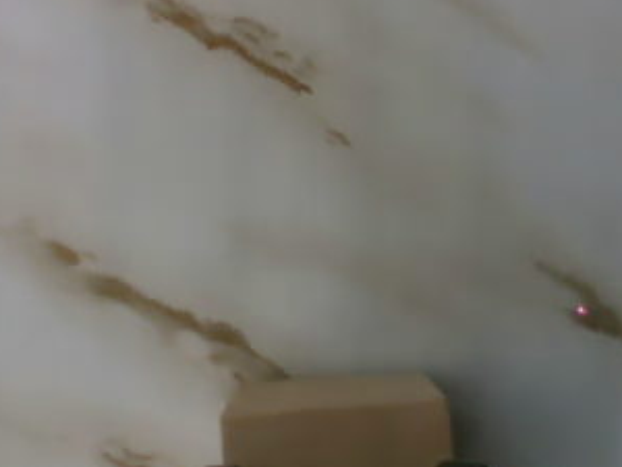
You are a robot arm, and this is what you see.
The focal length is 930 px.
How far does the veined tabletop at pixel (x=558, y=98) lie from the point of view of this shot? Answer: around 29.7 cm
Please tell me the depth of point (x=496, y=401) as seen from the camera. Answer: around 29.9 cm
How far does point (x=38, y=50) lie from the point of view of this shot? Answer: around 30.5 cm
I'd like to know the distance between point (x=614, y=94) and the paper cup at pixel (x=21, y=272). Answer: not in frame
